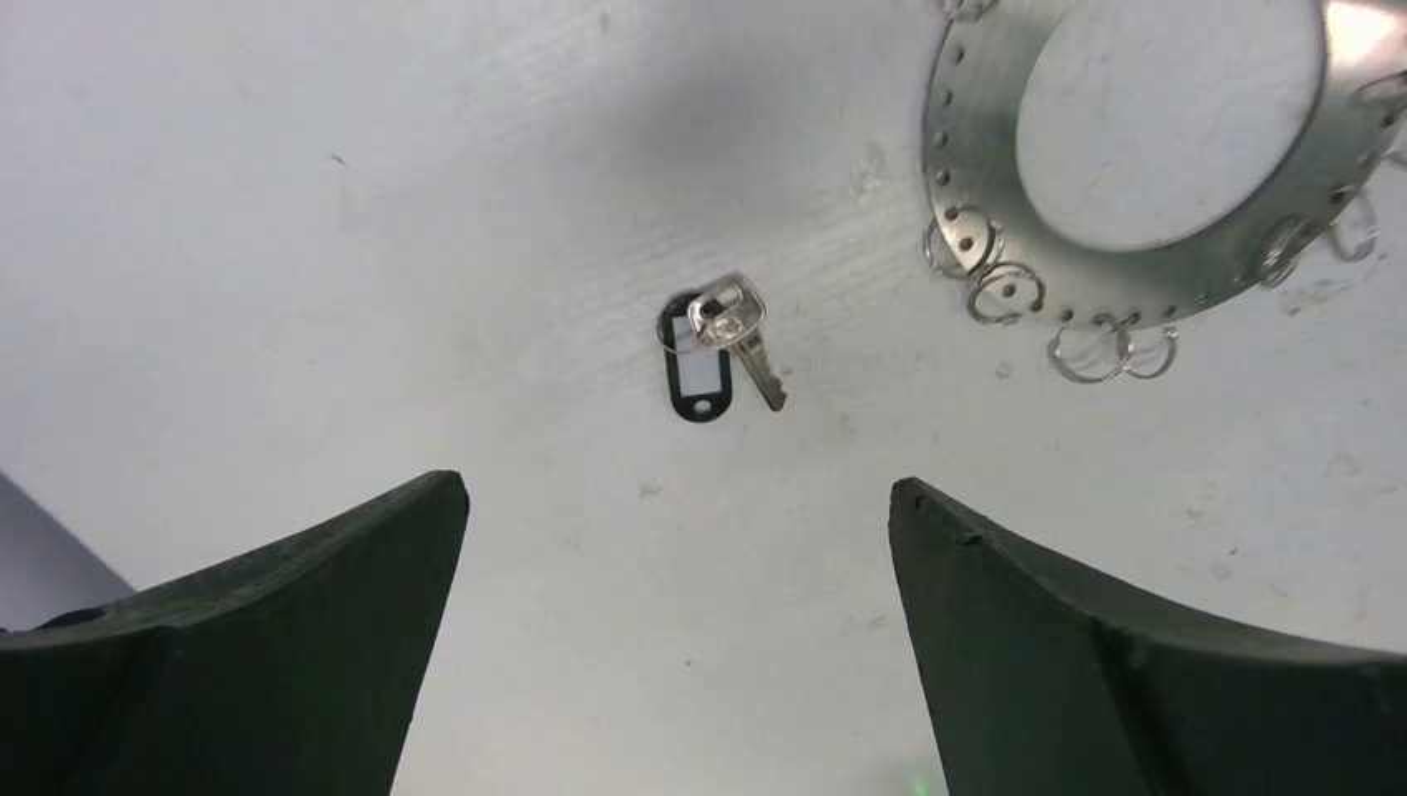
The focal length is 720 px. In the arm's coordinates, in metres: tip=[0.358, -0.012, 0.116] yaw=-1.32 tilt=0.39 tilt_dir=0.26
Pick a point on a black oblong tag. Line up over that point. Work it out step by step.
Black oblong tag: at (696, 365)
Going straight down, the gripper lands at: (688, 311)
Offset right in the picture ≈ 0.002 m
Offset up in the picture ≈ -0.020 m
Picture right, in the arm's axes = (cos(yaw), sin(yaw)) = (cos(-1.32), sin(-1.32)) = (0.248, -0.969)
Picture up, in the arm's axes = (-sin(yaw), cos(yaw)) = (0.969, 0.248)
Move = offset right * picture right + offset up * picture up = 0.002 * (0.248, -0.969) + (-0.020) * (0.969, 0.248) = (-0.019, -0.007) m
Goal = tip + move = (0.358, -0.012) + (-0.019, -0.007) = (0.339, -0.019) m
Length of the move = sqrt((-0.019)^2 + (-0.007)^2) = 0.02025 m
Already lined up (within 0.02 m)? 0.02025 >= 0.02, so no
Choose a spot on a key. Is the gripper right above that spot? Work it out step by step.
Key: at (725, 324)
Going straight down, the gripper lands at: (688, 311)
Offset right in the picture ≈ 0.012 m
Offset up in the picture ≈ -0.004 m
Picture right, in the arm's axes = (cos(yaw), sin(yaw)) = (cos(-1.32), sin(-1.32)) = (0.248, -0.969)
Picture up, in the arm's axes = (-sin(yaw), cos(yaw)) = (0.969, 0.248)
Move = offset right * picture right + offset up * picture up = 0.012 * (0.248, -0.969) + (-0.004) * (0.969, 0.248) = (-0.001, -0.013) m
Goal = tip + move = (0.358, -0.012) + (-0.001, -0.013) = (0.357, -0.025) m
Length of the move = sqrt((-0.001)^2 + (-0.013)^2) = 0.013 m
Lined up (within 0.02 m)? 0.013 < 0.02, so yes
